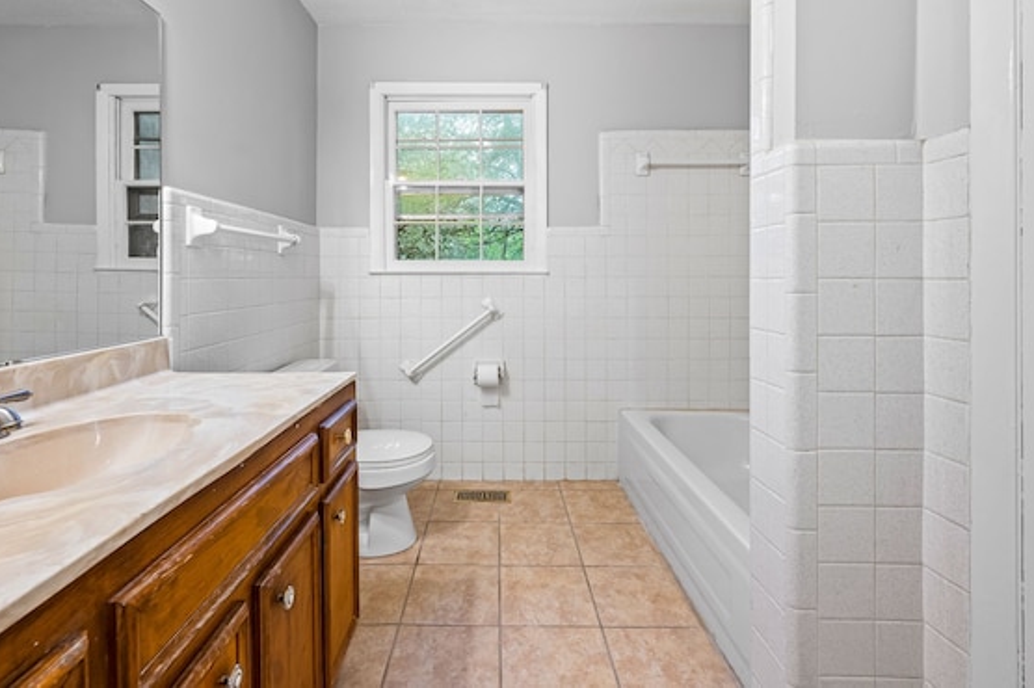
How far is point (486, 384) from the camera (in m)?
2.708
